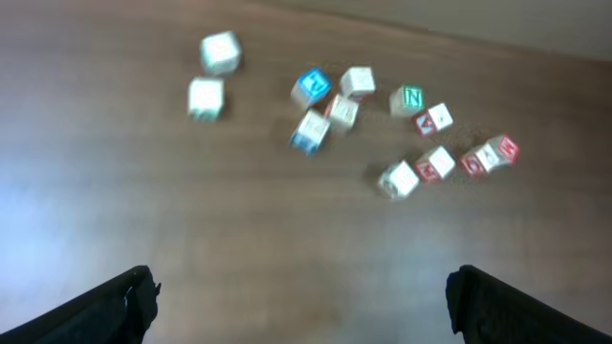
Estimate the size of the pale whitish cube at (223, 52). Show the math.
Real size ≈ 4.3 cm
Edge pixels: (201, 56), (241, 50)
Apparent size = √((241 − 201)² + (56 − 50)²) = 40 px
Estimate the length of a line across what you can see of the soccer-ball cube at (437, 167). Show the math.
Real size ≈ 3.7 cm
Edge pixels: (426, 153), (444, 177)
Apparent size = √((444 − 426)² + (177 − 153)²) = 30 px
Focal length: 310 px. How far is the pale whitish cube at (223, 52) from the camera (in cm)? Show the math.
Distance = focal length × real size ÷ apparent size = 310 × 4.3 ÷ 40 = 33.3 cm
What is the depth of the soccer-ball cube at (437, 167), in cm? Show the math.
Distance = focal length × real size ÷ apparent size = 310 × 3.7 ÷ 30 = 38.2 cm
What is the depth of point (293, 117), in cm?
37.4
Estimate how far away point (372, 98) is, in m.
0.413
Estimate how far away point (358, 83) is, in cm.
37.5
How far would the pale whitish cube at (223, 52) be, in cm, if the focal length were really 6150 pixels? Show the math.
Distance = focal length × real size ÷ apparent size = 6150 × 4.3 ÷ 40 = 661.1 cm
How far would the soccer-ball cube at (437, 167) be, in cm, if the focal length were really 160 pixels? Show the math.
Distance = focal length × real size ÷ apparent size = 160 × 3.7 ÷ 30 = 19.7 cm
